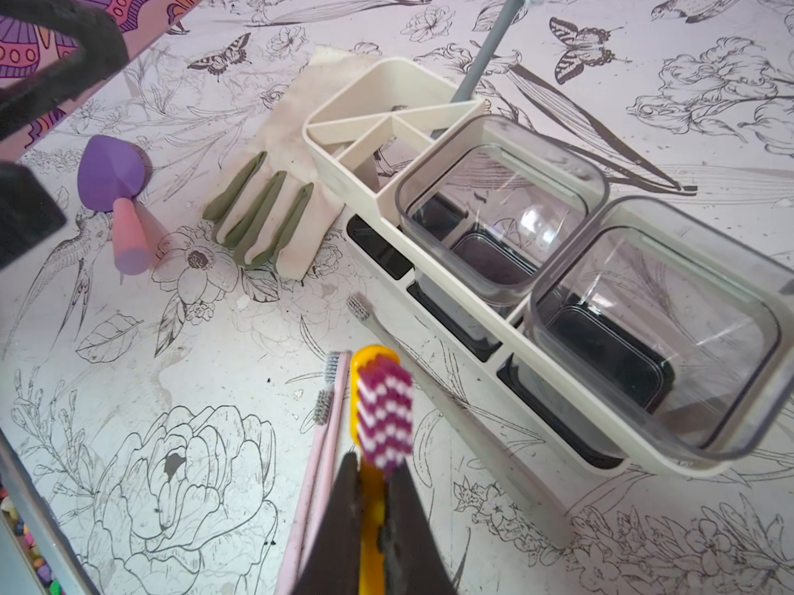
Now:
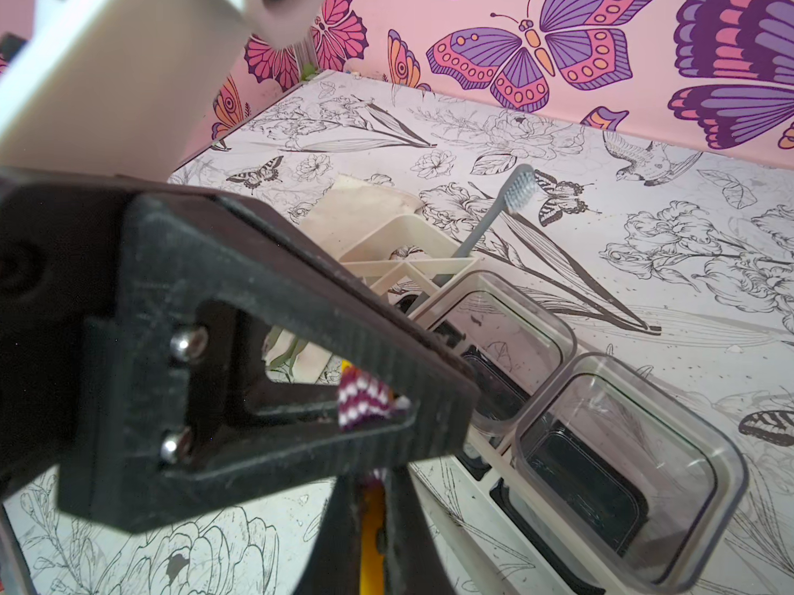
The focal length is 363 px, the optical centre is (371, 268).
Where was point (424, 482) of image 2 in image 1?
[425, 369]
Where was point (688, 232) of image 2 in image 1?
[738, 73]
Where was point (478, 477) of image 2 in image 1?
[484, 359]
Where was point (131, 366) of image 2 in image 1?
moved
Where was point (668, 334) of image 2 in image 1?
[705, 194]
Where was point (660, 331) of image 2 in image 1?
[696, 190]
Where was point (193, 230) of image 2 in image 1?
moved
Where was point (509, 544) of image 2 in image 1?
[518, 422]
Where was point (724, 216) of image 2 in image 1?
[784, 50]
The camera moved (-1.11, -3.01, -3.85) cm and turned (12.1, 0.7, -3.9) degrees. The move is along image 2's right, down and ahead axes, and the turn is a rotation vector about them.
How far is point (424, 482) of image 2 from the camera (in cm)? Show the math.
Same point in image 1: (425, 369)
Lens distortion: small, but non-square pixels can throw off triangulation
Depth by eye ≈ 26.5 cm
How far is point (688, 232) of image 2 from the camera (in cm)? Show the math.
Same point in image 1: (738, 73)
Lens distortion: small, but non-square pixels can throw off triangulation
Depth by eye ≈ 37.4 cm
